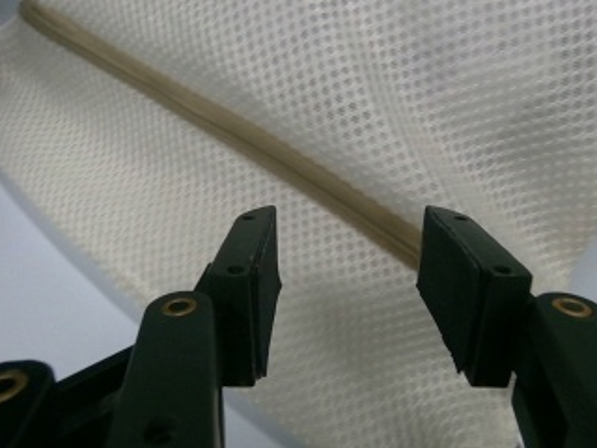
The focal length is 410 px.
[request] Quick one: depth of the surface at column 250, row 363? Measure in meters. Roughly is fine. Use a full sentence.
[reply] From the viewpoint of this photo, the surface at column 250, row 363 is 0.08 m away.
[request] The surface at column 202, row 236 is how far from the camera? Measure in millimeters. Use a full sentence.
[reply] Seen from the camera, the surface at column 202, row 236 lies at a depth of 169 mm.
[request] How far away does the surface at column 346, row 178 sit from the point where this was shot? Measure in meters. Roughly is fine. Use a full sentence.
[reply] The surface at column 346, row 178 has a depth from the camera of 0.15 m.
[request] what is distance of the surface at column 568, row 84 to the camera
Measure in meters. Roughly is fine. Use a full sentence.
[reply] The camera sees the surface at column 568, row 84 at a depth of 0.14 m.
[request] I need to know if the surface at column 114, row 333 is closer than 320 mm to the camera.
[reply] yes
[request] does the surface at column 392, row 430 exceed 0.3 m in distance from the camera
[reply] no
